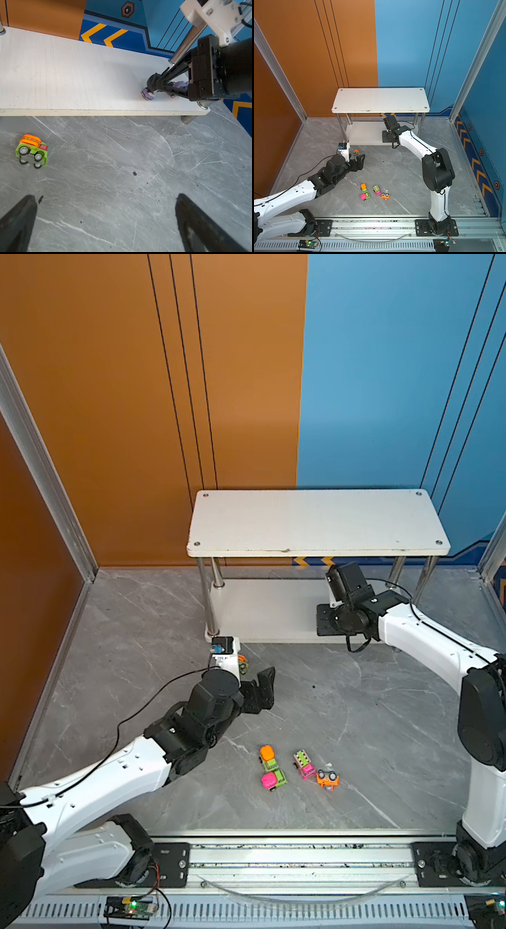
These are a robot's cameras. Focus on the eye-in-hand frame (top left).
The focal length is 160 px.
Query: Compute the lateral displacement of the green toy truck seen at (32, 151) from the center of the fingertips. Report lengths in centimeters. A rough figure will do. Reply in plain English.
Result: The lateral move that lines the hand up with the green toy truck seen at (32, 151) is 11 centimeters left.
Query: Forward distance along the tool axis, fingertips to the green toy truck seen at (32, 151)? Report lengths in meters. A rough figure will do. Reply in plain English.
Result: The along-axis distance from the fingertips to the green toy truck seen at (32, 151) works out to 0.13 meters.
